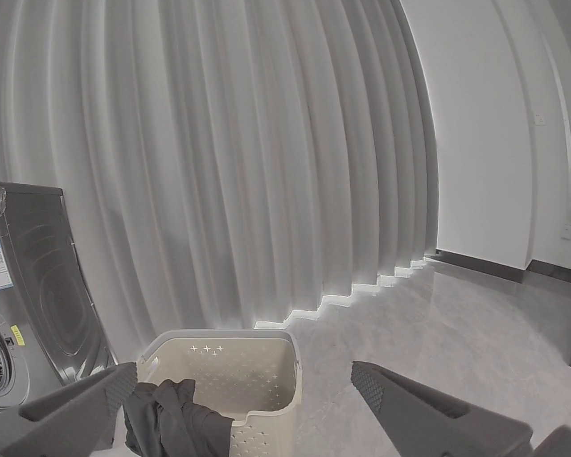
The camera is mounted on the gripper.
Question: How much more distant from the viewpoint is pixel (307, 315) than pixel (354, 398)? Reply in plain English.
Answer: The distance from the camera to pixel (307, 315) exceeds that to pixel (354, 398) by 55.5 cm.

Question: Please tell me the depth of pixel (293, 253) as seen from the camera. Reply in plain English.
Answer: The distance from the camera to pixel (293, 253) is 113.9 cm.

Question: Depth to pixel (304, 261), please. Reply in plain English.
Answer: Pixel (304, 261) is at a depth of 115.7 cm.

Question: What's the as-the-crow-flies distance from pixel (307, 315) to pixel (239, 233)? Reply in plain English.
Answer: Pixel (307, 315) and pixel (239, 233) sit about 60.4 cm from each other.

